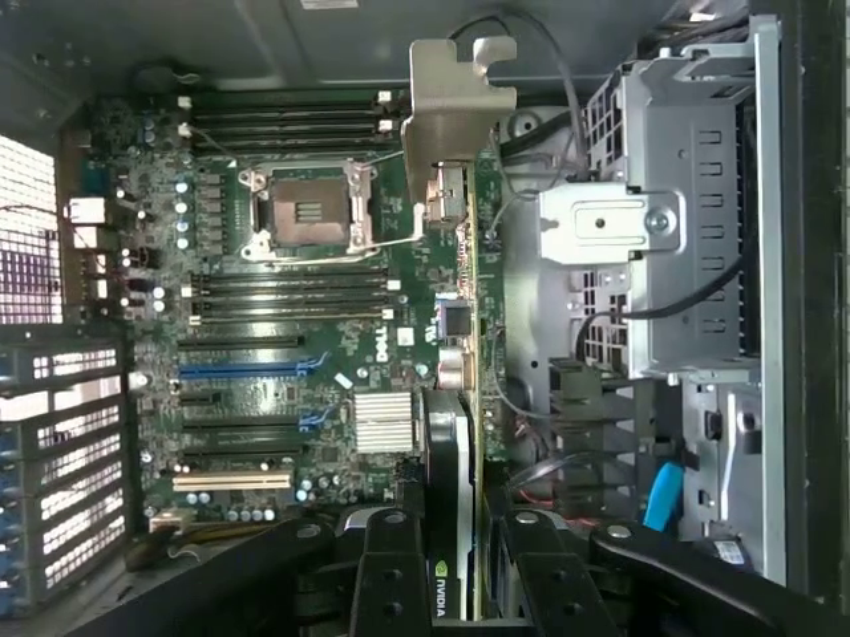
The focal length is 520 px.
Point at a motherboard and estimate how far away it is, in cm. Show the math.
Position in the image: (294, 301)
Edges: (282, 93), (294, 506)
Apparent size = sqrt((294 - 282)^2 + (506 - 93)^2) = 413 px
Real size: about 30.8 cm
Distance from the camera = focal length * real size / apparent size = 520 * 30.8 / 413 = 38.8 cm
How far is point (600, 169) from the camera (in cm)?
35.6
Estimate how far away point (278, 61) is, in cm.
34.9
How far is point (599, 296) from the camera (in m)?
0.37
